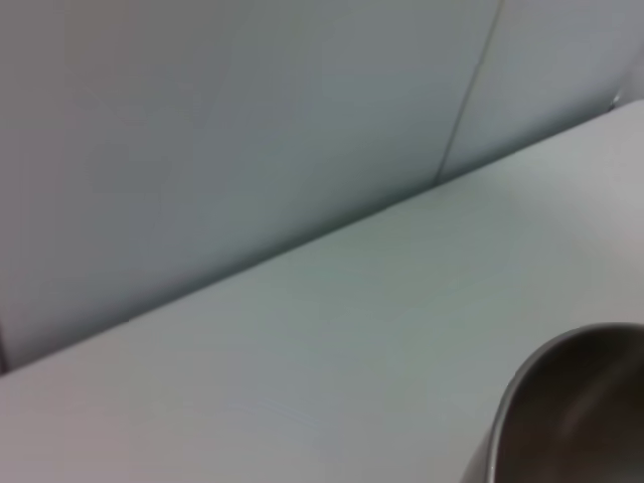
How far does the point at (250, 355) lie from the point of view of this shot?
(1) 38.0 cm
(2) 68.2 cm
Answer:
1
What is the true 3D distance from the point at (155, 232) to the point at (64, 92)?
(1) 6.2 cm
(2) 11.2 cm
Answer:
2
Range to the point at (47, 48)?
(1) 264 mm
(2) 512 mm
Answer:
1
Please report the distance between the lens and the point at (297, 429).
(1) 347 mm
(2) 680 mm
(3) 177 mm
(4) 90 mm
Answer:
1
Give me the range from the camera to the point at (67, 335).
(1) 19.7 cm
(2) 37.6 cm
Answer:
2
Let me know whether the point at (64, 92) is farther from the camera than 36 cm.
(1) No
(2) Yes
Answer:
1
